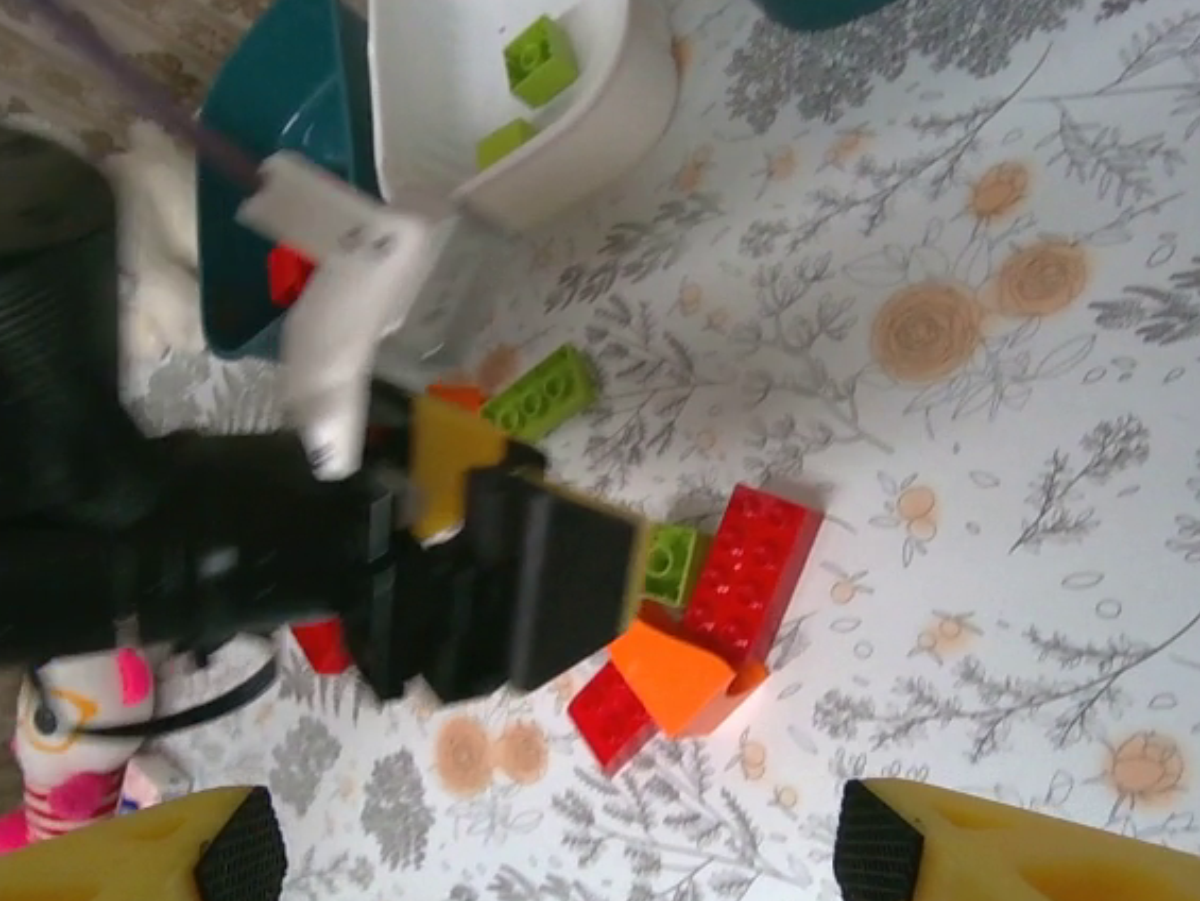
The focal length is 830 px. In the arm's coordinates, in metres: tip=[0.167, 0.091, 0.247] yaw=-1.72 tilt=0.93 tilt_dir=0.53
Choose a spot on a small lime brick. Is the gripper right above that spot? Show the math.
Small lime brick: at (674, 547)
Where the gripper would land: (1018, 735)
Error right in the picture: about -0.113 m
Error up in the picture: about 0.074 m
Picture right, in the arm's axes = (cos(yaw), sin(yaw)) = (cos(-1.72), sin(-1.72)) = (-0.149, -0.989)
Picture up, in the arm's axes = (-sin(yaw), cos(yaw)) = (0.989, -0.149)
Move = error right * picture right + error up * picture up = -0.113 * (-0.149, -0.989) + 0.074 * (0.989, -0.149) = (0.090, 0.101) m
New position = tip + move = (0.167, 0.091) + (0.090, 0.101) = (0.257, 0.192) m
Distance to move = sqrt(0.090^2 + 0.101^2) = 0.135 m
Lined up (within 0.02 m)? 0.135 >= 0.02, so no
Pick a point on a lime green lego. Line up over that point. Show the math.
Lime green lego: at (540, 62)
Where the gripper would land: (1018, 735)
Error right in the picture: about -0.175 m
Error up in the picture: about 0.341 m
Picture right, in the arm's axes = (cos(yaw), sin(yaw)) = (cos(-1.72), sin(-1.72)) = (-0.149, -0.989)
Picture up, in the arm's axes = (-sin(yaw), cos(yaw)) = (0.989, -0.149)
Move = error right * picture right + error up * picture up = -0.175 * (-0.149, -0.989) + 0.341 * (0.989, -0.149) = (0.363, 0.122) m
New position = tip + move = (0.167, 0.091) + (0.363, 0.122) = (0.530, 0.213) m
Distance to move = sqrt(0.363^2 + 0.122^2) = 0.383 m
Lined up before moving (within 0.02 m)? 0.383 >= 0.02, so no
